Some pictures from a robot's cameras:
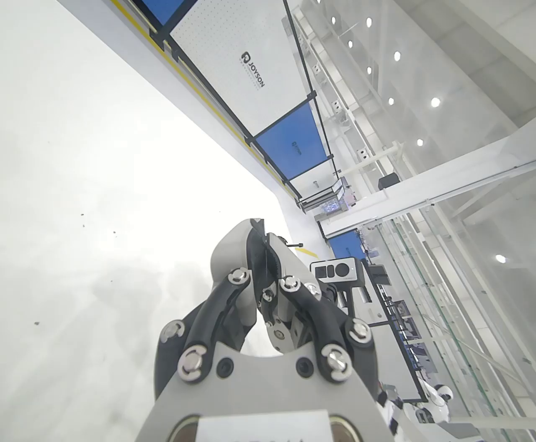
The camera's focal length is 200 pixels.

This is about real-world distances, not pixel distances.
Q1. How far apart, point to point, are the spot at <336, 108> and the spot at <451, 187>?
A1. 3.5 m.

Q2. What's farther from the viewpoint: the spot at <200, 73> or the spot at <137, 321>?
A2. The spot at <200, 73>.

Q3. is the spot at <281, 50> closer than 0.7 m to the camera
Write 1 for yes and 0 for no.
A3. 0

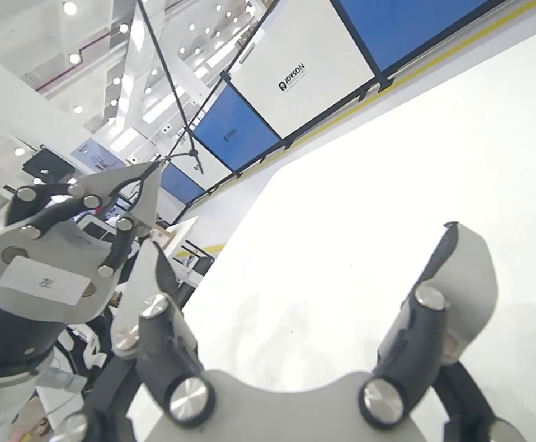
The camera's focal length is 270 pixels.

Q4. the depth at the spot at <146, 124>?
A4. 6.2 m.

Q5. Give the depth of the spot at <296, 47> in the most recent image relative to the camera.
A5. 2.2 m.

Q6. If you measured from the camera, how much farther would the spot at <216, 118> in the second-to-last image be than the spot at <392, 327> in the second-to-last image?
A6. 1.1 m.

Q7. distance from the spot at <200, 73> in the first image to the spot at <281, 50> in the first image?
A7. 0.8 m.

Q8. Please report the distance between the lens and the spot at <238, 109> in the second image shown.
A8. 3.0 m.

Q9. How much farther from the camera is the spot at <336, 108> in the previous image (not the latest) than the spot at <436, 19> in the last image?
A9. 3.5 m.

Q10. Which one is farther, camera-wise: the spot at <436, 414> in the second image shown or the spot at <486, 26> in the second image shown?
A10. The spot at <486, 26> in the second image shown.

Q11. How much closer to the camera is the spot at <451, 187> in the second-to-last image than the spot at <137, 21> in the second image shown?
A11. 2.4 m.

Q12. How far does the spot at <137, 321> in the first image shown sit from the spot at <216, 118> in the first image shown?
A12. 2.3 m.

